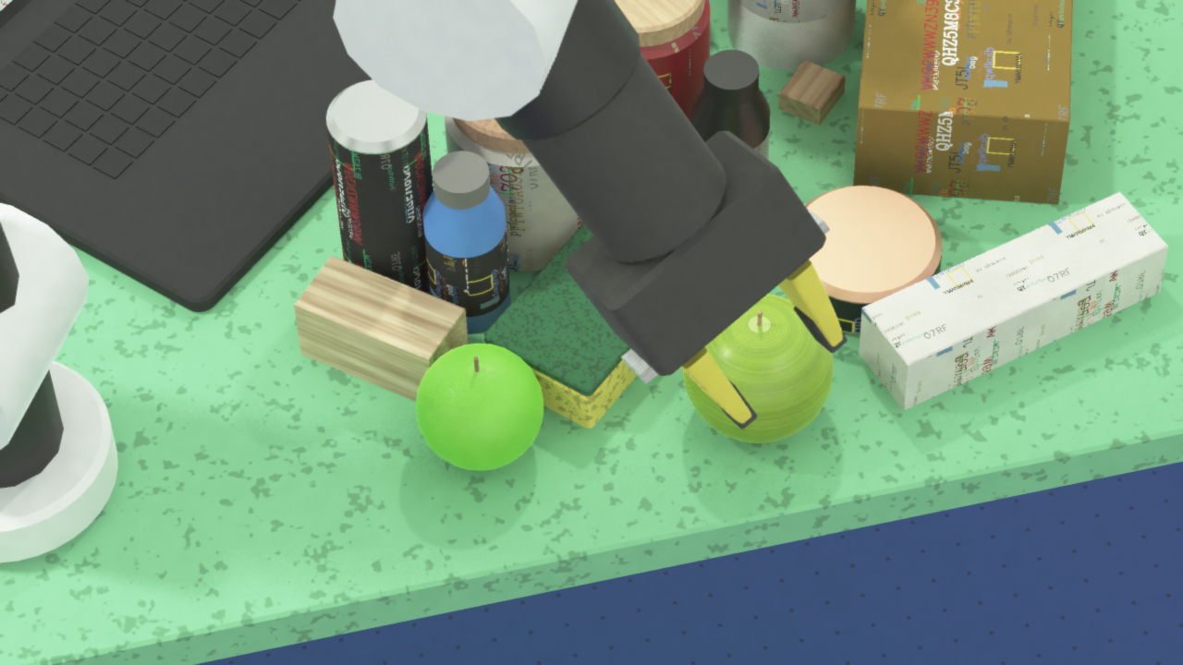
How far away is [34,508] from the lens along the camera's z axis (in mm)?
1646

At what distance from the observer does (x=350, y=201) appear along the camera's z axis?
170.7 cm

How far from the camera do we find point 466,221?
1693mm

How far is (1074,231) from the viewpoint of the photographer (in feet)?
5.719

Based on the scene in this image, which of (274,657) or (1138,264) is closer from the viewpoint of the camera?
(1138,264)

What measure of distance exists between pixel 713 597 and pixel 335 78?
97.3cm

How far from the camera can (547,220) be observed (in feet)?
5.734

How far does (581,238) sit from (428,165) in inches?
4.02

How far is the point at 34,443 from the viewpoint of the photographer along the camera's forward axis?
1.642 metres

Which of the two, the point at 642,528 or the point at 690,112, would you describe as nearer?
the point at 642,528

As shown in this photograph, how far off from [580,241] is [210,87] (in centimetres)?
26.0

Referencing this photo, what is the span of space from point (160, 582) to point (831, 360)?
369 mm

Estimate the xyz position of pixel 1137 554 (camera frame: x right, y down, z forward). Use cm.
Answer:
(46.9, 19.1, 274.7)

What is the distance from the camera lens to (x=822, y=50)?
1.871 metres

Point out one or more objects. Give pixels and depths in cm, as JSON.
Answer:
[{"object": "box", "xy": [1011, 300], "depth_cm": 171.3}]

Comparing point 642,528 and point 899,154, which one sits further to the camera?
point 899,154

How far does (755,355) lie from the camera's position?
1655mm

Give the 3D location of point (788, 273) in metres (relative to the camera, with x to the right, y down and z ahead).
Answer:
(0.085, -0.025, 1.370)
